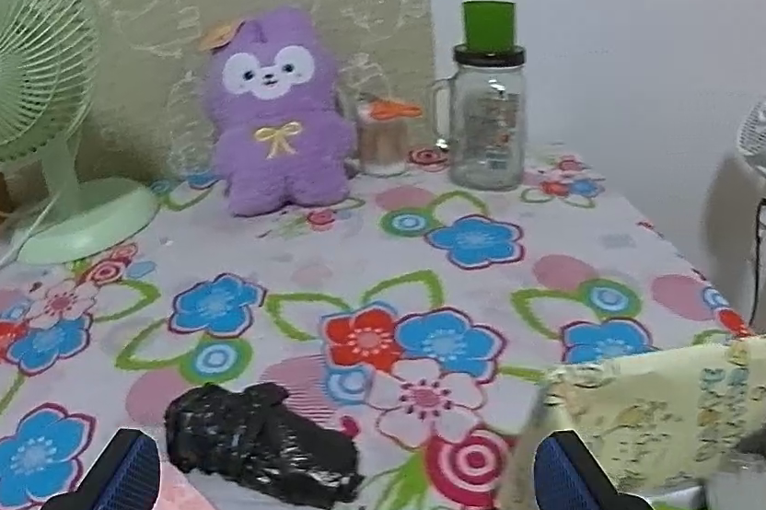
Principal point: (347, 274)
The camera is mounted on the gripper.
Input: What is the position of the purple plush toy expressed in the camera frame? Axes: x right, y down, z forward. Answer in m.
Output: (-0.057, -0.141, 0.529)
